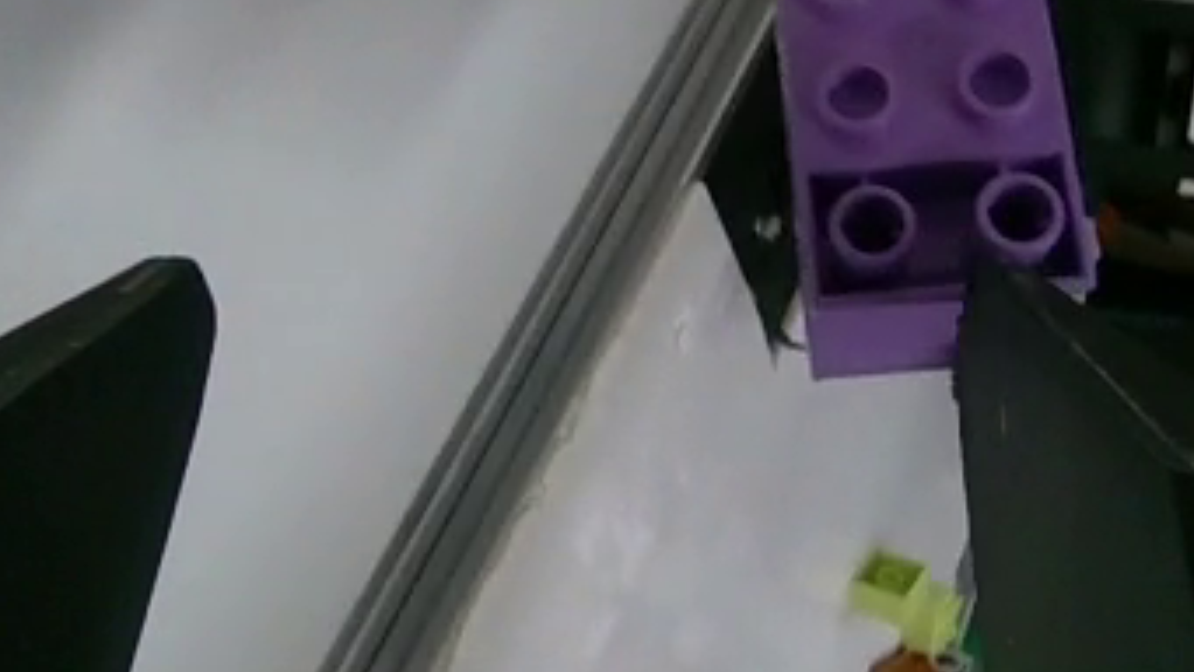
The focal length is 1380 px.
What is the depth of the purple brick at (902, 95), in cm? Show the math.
Actual span: about 3.1 cm
Edge pixels: (787, 107), (1059, 80)
Apparent span = sqrt((1059 - 787)^2 + (107 - 80)^2) = 273 px
Depth = focal length * actual span / apparent span = 1380 * 3.1 / 273 = 15.7 cm
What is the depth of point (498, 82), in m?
0.40
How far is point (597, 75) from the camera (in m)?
0.45
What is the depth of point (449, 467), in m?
0.41
